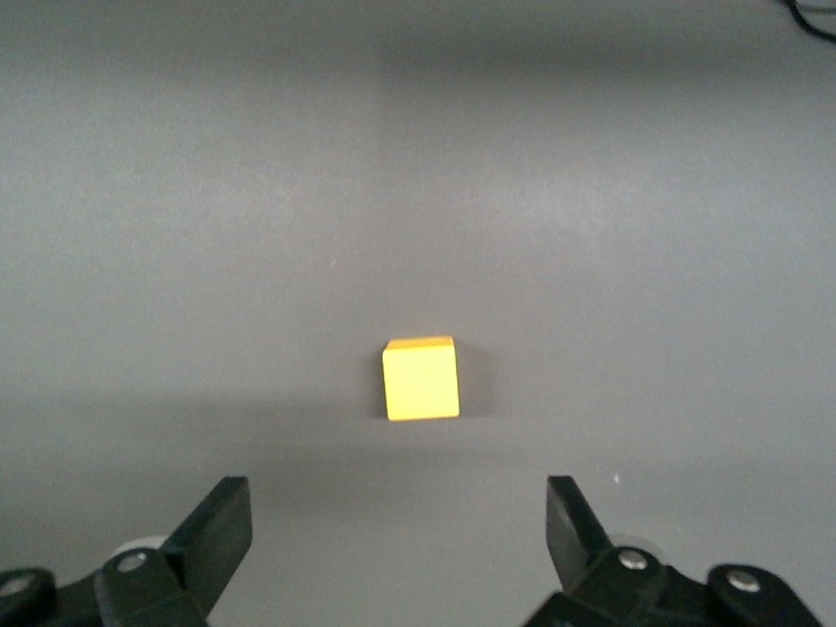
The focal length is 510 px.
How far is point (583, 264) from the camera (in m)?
0.393
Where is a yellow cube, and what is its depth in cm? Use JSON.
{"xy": [419, 365], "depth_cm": 35.0}
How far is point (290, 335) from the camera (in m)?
0.402
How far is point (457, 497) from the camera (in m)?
0.410
